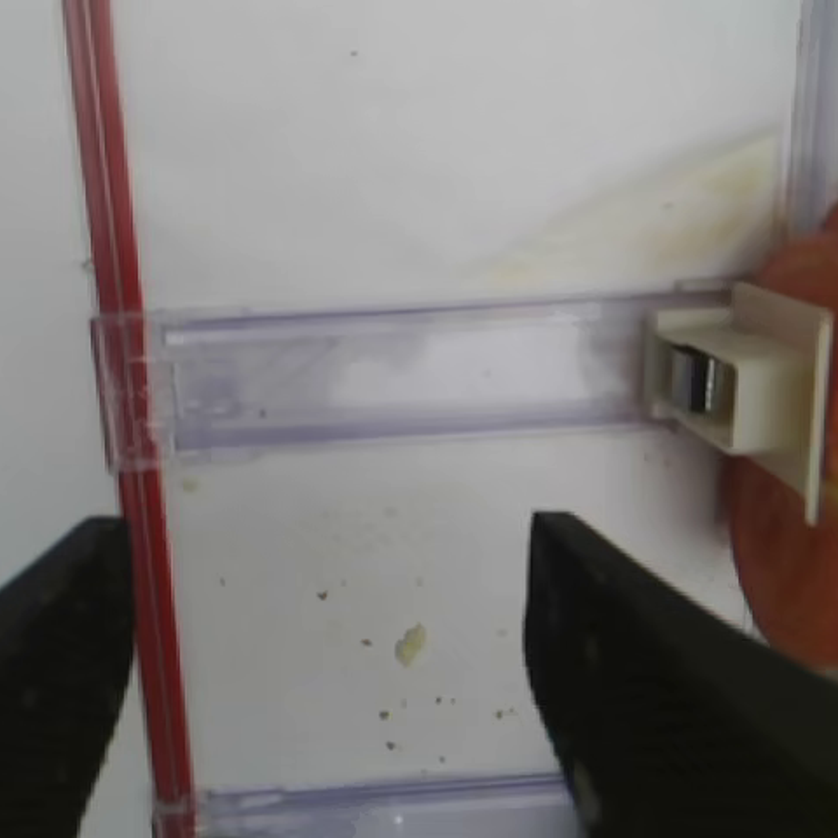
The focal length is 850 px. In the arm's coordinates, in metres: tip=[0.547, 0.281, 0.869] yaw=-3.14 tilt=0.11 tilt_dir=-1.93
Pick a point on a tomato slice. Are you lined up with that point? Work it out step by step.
Tomato slice: pixel (809, 580)
Where the gripper would land: (309, 386)
Error right in the image ≈ 0.105 m
Error up in the image ≈ -0.030 m
Image right, in the arm's axes = (cos(yaw), sin(yaw)) = (cos(-3.14), sin(-3.14)) = (-1.000, -0.002)
Image up, in the arm's axes = (-sin(yaw), cos(yaw)) = (0.002, -1.000)
Move = error right * image right + error up * image up = 0.105 * (-1.000, -0.002) + (-0.030) * (0.002, -1.000) = (-0.105, 0.030) m
Goal = tip + move = (0.547, 0.281) + (-0.105, 0.030) = (0.442, 0.311) m
Length of the move = sqrt((-0.105)^2 + 0.030^2) = 0.109 m
Lined up (within 0.02 m)? 0.109 >= 0.02, so no
